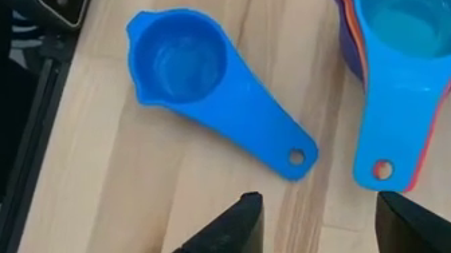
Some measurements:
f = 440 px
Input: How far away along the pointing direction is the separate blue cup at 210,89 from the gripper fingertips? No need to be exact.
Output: Close to 0.16 metres.
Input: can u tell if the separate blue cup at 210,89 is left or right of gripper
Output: The separate blue cup at 210,89? left.
